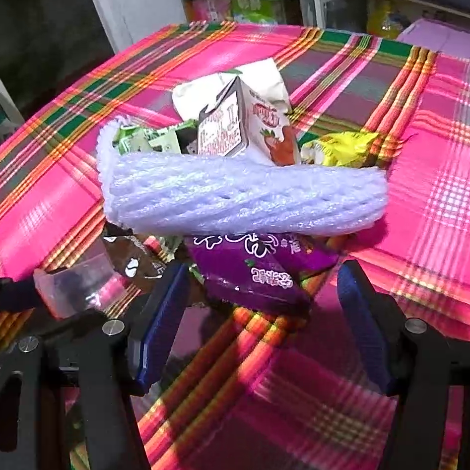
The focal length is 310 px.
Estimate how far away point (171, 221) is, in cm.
11.5
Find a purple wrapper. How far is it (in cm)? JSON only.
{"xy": [258, 269], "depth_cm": 11.2}
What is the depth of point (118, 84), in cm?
36.5
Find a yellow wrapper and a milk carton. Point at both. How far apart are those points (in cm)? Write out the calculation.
Yellow wrapper: at (347, 148), depth: about 15.8 cm
Milk carton: at (238, 125), depth: about 14.6 cm
Offset across the image: about 5.8 cm
Depth offset = 15.8 - 14.6 = 1.2 cm
Straight-line distance = sqrt(offset across the image^2 + depth offset^2) = sqrt(5.8^2 + 1.2^2) = 5.9 cm
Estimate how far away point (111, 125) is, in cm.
22.9
